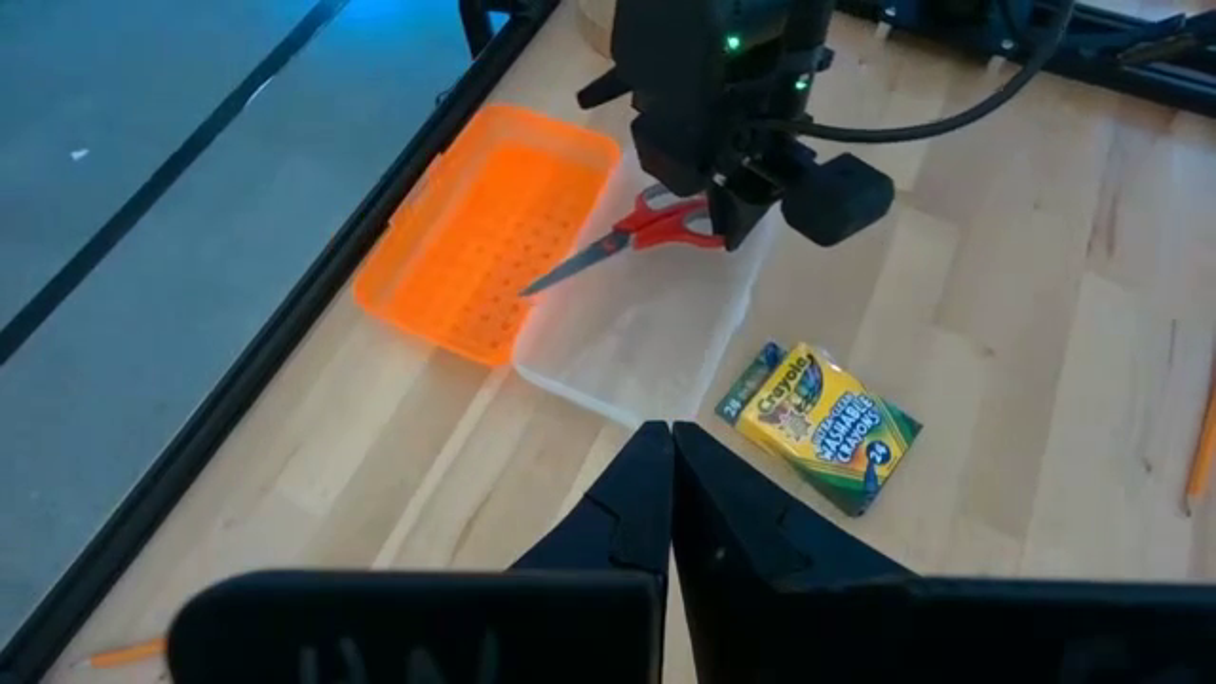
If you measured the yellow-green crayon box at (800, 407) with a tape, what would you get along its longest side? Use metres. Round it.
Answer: 0.12 metres.
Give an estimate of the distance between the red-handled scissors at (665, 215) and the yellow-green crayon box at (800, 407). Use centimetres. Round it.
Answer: 17 centimetres.
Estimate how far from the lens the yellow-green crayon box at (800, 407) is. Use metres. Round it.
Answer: 0.41 metres.
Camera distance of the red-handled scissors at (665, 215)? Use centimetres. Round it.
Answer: 46 centimetres.
